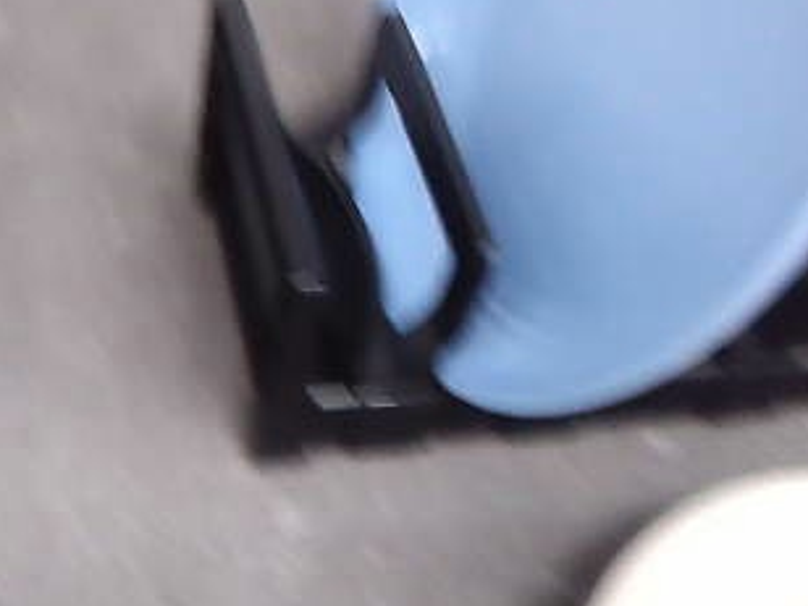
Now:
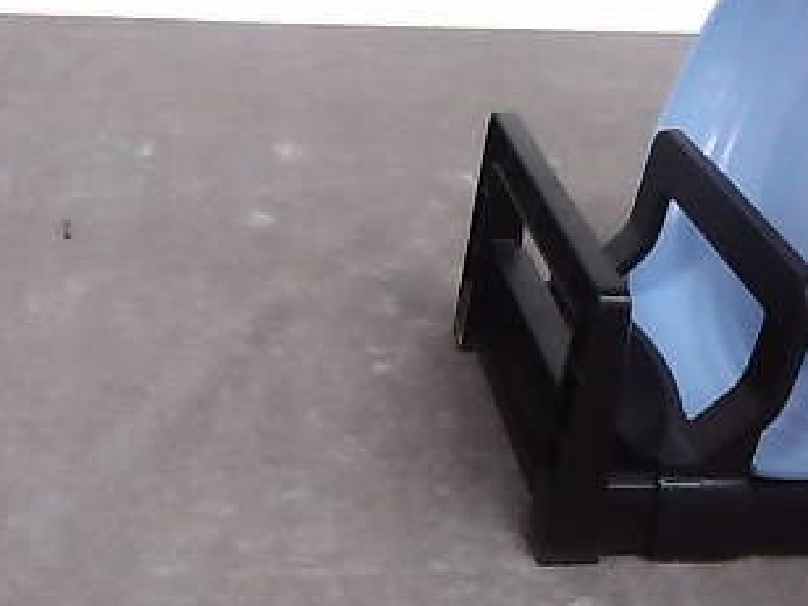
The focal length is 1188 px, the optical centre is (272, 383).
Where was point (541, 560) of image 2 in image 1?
[257, 466]
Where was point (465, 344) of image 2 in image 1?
[202, 209]
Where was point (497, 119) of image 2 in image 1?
[220, 10]
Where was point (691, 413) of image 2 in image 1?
[389, 310]
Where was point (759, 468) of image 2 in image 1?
[445, 383]
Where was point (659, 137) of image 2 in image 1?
[385, 20]
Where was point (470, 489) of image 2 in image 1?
[200, 388]
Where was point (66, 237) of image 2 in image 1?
out of view
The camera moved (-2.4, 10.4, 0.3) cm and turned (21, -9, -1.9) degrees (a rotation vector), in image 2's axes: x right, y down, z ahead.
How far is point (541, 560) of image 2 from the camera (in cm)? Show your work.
Match in image 1: (257, 466)
Lens distortion: small
Without the rotation = (257, 466) rotated by (-21, 9, 1.9) degrees = (444, 944)
Parallax in y = 944 - 560 = 384 px
Pixels from centre = 944 - 383 = 561 px
Depth = (focal length * move down - pixels from centre * move ahead) / parallax = (1188 * 10.4 - 561 * 0.3) / 384 = (12355.2 - 168.3) / 384 = 12186.9 / 384 = 31.7 cm
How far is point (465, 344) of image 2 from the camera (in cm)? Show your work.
Match in image 1: (202, 209)
Lens distortion: small
Without the rotation = (202, 209) rotated by (-21, 9, 1.9) degrees = (390, 652)
Parallax in y = 652 - 344 = 308 px
Pixels from centre = 652 - 383 = 269 px
Depth = (focal length * move down - pixels from centre * move ahead) / parallax = (1188 * 10.4 - 269 * 0.3) / 308 = (12355.2 - 80.7) / 308 = 12274.5 / 308 = 39.9 cm
